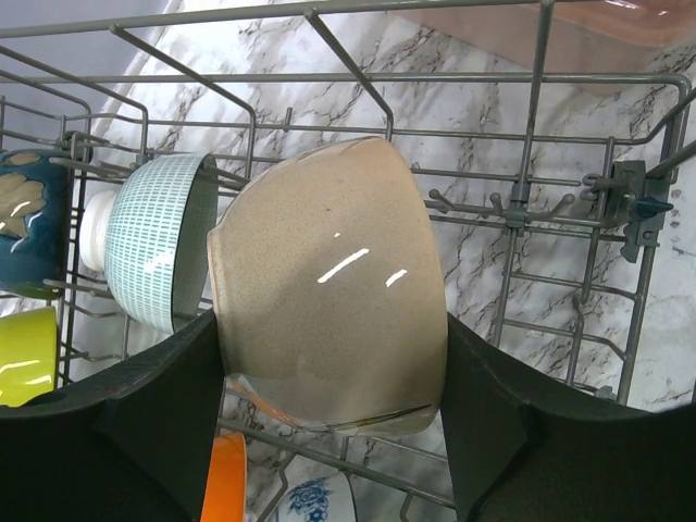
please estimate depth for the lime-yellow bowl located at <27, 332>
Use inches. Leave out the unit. 13.0
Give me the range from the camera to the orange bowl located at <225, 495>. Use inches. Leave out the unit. 9.9
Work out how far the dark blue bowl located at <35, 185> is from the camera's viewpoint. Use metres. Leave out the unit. 0.298
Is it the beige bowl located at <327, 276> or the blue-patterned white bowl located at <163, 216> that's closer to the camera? beige bowl
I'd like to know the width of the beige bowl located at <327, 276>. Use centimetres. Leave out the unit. 6.9
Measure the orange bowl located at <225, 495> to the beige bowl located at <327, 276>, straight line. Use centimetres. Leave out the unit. 19.9
